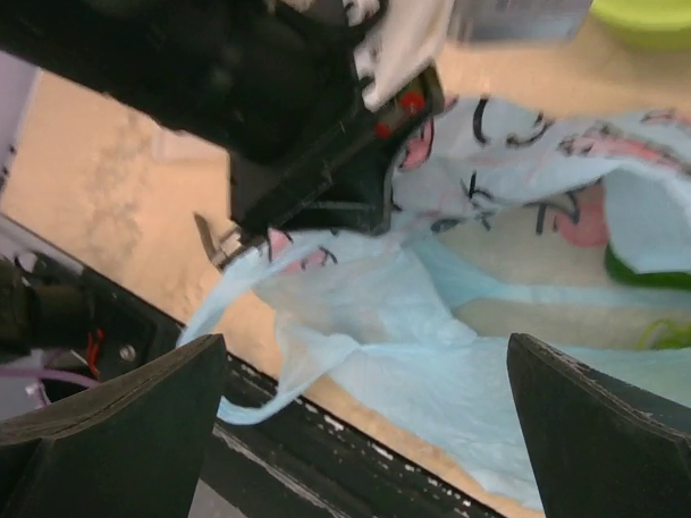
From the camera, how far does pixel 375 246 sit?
0.957 ft

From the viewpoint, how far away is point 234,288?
12.84 inches

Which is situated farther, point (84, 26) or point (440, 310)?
point (440, 310)

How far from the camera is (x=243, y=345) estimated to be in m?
0.441

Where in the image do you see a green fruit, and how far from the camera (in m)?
(663, 281), 0.298 m

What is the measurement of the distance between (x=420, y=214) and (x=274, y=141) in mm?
117

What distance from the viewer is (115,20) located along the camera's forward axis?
0.134 metres

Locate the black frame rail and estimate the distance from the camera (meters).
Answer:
[392, 458], 0.365 meters

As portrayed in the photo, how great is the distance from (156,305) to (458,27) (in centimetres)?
42.9

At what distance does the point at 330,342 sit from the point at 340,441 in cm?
9.8

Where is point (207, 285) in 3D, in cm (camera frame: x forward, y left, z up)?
(46.5, 12.8, -2.4)

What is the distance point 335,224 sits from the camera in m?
0.258

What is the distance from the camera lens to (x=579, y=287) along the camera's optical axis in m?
0.321

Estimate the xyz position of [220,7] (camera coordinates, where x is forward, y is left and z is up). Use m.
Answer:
(0.149, 0.037, 0.075)

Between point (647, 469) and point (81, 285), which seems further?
point (81, 285)

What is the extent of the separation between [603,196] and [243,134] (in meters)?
0.252

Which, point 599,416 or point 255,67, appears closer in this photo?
point 599,416

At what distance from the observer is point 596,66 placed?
32.8 cm

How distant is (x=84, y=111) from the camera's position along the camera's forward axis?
57.1 centimetres
